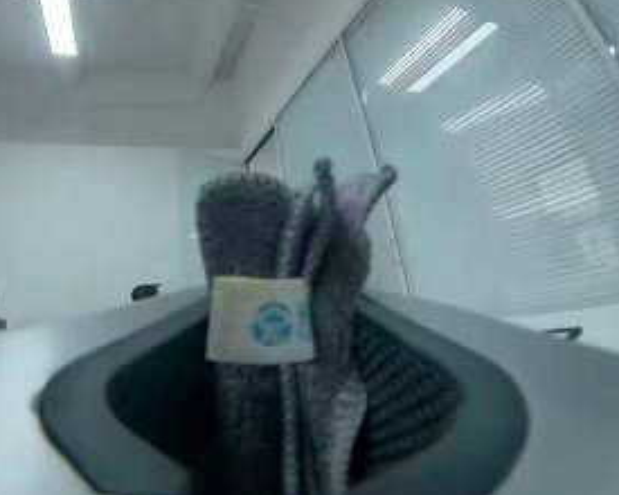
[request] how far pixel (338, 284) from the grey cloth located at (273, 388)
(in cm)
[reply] 2.9
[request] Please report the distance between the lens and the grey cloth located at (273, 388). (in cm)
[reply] 8.2
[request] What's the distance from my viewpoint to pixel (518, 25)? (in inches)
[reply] 32.0
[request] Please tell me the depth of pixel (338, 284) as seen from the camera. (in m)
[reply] 0.091
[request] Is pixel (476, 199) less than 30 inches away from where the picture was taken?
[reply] Nope.
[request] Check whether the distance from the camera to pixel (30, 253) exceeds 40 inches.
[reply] Yep.
